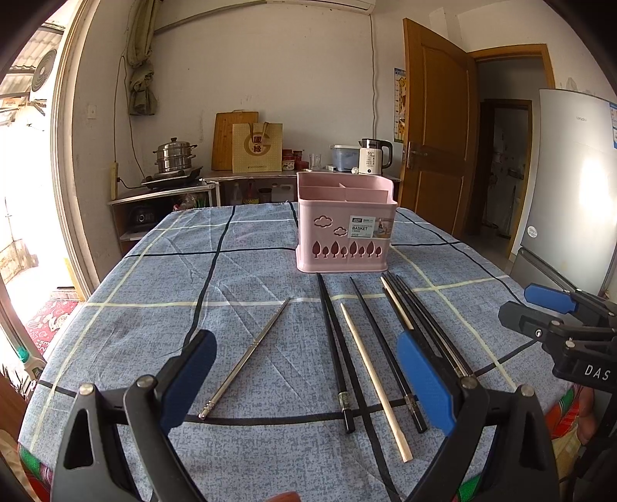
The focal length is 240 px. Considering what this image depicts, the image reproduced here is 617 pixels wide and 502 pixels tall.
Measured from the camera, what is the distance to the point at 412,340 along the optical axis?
0.318 ft

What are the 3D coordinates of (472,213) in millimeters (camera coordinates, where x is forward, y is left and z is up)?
(2544, -2238, 692)

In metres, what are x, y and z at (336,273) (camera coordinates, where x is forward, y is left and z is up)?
(0.359, -0.048, -0.012)

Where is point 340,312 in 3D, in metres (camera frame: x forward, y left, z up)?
(0.275, -0.042, -0.056)

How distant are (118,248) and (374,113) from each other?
208.4 cm

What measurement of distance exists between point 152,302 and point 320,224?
259 millimetres

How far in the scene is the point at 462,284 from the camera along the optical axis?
32.4cm

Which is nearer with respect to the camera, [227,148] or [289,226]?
[289,226]

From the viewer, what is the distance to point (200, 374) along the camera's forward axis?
0.084m

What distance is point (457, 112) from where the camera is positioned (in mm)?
1206

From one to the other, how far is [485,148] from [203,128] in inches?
131.34

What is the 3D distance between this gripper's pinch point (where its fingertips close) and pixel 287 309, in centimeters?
15.0

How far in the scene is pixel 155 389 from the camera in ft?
0.197

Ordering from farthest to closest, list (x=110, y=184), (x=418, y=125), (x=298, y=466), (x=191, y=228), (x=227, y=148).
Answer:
(x=227, y=148) → (x=418, y=125) → (x=110, y=184) → (x=191, y=228) → (x=298, y=466)

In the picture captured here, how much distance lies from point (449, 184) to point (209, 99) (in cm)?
187.7

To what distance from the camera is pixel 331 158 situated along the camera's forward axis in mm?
1643

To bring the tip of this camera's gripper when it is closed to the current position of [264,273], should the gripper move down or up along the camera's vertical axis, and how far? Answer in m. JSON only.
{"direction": "up", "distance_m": 0.024}

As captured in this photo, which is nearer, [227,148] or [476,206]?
[227,148]

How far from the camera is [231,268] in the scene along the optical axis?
1.172 feet

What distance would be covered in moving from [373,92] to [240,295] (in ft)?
6.207

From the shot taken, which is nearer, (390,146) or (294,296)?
(294,296)

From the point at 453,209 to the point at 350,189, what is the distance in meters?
1.720

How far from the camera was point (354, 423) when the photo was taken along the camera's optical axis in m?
0.151

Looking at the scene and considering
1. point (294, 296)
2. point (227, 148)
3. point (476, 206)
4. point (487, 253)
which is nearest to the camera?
point (294, 296)

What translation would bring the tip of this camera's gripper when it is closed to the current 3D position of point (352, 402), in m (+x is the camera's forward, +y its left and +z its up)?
(0.042, -0.040, -0.079)

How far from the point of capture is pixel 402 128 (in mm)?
1604

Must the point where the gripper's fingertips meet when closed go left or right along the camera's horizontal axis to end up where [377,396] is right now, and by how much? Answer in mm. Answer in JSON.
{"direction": "right", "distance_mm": 62}
